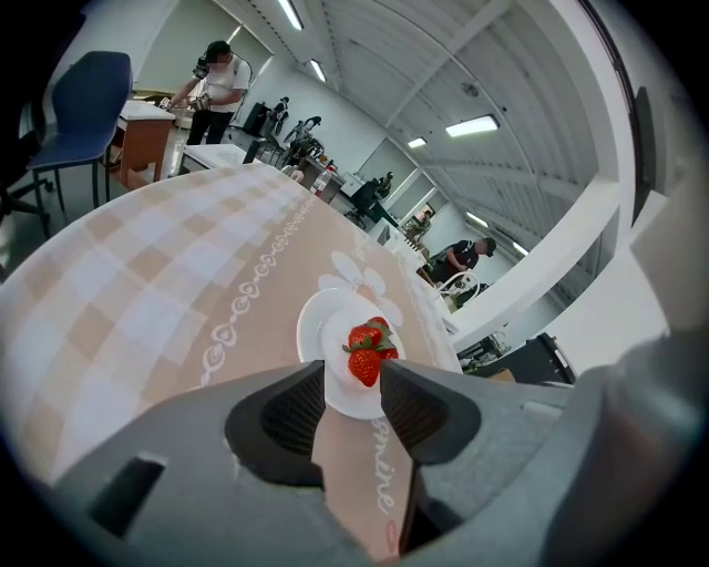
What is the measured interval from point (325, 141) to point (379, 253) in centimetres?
537.7

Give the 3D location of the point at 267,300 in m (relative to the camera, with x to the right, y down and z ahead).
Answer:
(-0.086, 0.020, 0.153)

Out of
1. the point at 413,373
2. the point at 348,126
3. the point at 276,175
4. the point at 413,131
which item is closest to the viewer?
the point at 413,373

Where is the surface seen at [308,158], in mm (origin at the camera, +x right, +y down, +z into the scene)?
(-749, -1955, 2290)

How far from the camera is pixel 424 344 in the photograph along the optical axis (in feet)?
0.971

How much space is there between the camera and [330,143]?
4.023 meters

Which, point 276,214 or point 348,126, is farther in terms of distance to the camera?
point 348,126

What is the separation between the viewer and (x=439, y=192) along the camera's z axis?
4.451m

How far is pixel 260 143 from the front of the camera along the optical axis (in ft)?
1.740

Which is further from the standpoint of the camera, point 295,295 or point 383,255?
point 383,255

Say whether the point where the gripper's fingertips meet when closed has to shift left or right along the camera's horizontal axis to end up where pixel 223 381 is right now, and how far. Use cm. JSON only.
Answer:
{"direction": "left", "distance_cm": 9.8}

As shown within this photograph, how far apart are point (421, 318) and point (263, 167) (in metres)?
0.527

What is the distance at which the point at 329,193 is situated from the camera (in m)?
2.888

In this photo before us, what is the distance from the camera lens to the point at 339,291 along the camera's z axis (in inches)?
9.01

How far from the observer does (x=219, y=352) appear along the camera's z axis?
0.317ft

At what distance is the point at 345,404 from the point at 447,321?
121.2cm

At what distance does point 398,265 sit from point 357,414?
41.5cm

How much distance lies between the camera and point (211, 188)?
7.25 inches

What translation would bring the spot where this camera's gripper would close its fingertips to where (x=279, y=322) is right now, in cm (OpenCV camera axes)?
(-7.9, -1.3, 3.7)

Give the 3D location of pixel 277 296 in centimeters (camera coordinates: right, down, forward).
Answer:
(-8.1, 1.7, 16.4)

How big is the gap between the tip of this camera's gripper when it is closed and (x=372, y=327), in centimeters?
7.3

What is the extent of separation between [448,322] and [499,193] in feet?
12.081

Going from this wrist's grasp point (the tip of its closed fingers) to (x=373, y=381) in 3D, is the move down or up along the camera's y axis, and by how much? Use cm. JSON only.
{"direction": "down", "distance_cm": 4.2}

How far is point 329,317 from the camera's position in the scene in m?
0.192

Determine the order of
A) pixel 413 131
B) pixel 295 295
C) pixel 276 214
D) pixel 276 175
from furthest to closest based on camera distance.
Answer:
pixel 413 131 → pixel 276 175 → pixel 276 214 → pixel 295 295

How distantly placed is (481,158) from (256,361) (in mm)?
4224

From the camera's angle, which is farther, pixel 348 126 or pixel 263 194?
pixel 348 126
